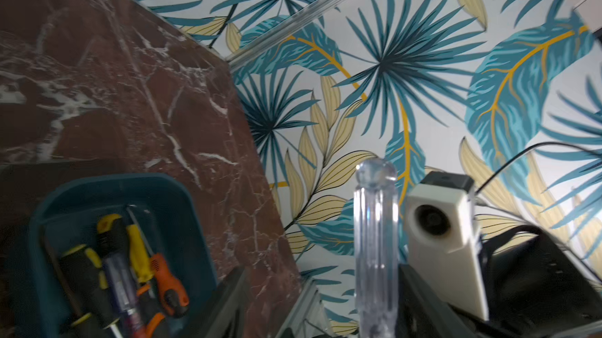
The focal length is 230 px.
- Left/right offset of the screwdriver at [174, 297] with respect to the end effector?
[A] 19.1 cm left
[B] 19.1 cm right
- [A]
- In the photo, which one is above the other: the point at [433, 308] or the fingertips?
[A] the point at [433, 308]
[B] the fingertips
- [B]
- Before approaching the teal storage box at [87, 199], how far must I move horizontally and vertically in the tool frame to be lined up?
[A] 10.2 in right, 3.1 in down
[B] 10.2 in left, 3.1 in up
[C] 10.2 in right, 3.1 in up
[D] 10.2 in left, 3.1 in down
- [D]
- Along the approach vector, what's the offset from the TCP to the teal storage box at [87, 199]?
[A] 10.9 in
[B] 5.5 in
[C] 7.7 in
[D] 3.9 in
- [B]
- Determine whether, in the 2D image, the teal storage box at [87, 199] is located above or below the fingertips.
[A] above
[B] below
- [A]
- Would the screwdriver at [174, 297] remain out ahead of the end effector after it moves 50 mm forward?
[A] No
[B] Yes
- [B]
